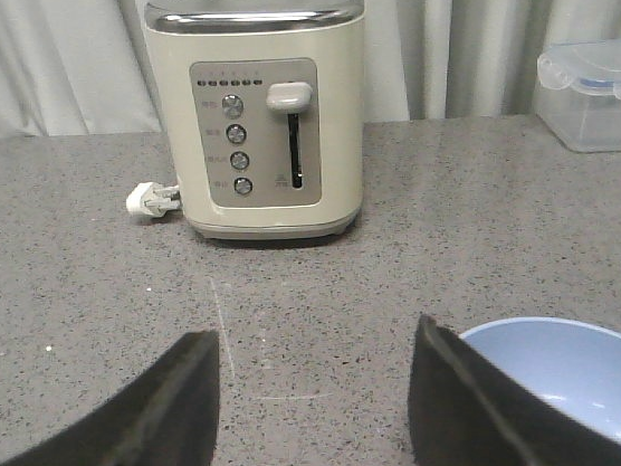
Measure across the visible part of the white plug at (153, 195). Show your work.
Physical span: about 3.0 cm
Endpoints: (153, 182), (153, 217)
Apparent span = 217 - 182 = 35 px
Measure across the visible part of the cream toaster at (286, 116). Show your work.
Physical span: about 13.9 cm
Endpoints: (163, 116), (361, 116)
Apparent span = 361 - 163 = 198 px
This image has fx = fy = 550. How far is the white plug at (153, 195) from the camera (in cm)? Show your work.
Distance = focal length * physical span / apparent span = 550 * 3.0 / 35 = 47.1 cm
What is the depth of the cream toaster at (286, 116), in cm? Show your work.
Distance = focal length * physical span / apparent span = 550 * 13.9 / 198 = 38.6 cm
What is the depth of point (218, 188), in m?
0.405
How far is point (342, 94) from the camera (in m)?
0.369
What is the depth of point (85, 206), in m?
0.513
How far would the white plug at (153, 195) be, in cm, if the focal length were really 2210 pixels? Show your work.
Distance = focal length * physical span / apparent span = 2210 * 3.0 / 35 = 189.4 cm
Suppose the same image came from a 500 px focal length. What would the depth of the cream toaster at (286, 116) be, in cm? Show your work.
Distance = focal length * physical span / apparent span = 500 * 13.9 / 198 = 35.1 cm
